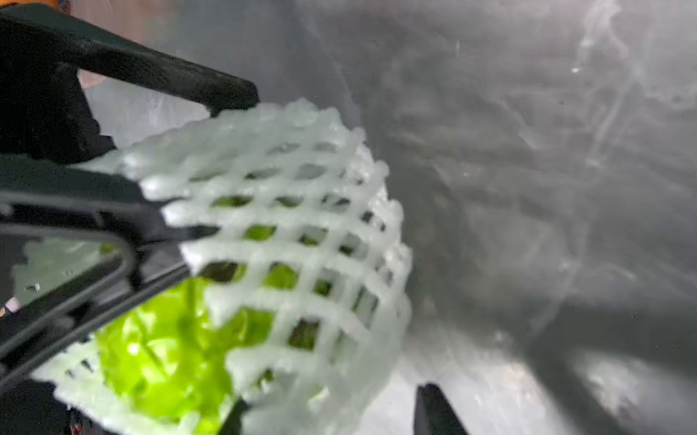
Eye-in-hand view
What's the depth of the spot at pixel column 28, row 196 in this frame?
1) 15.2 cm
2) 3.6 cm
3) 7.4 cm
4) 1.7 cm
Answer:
3
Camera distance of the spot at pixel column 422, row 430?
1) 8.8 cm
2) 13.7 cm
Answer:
1
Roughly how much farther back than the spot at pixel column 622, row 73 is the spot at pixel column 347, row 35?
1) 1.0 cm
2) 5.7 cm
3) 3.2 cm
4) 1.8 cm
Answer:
2
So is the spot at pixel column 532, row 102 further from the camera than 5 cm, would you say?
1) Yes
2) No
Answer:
1
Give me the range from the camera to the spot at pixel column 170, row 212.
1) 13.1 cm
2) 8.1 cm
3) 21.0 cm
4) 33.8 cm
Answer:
2
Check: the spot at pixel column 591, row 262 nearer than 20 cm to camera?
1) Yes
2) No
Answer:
1
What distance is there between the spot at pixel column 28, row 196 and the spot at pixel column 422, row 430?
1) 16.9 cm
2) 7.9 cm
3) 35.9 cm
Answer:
2
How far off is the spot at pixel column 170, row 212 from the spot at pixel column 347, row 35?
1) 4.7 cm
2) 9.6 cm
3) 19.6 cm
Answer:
2
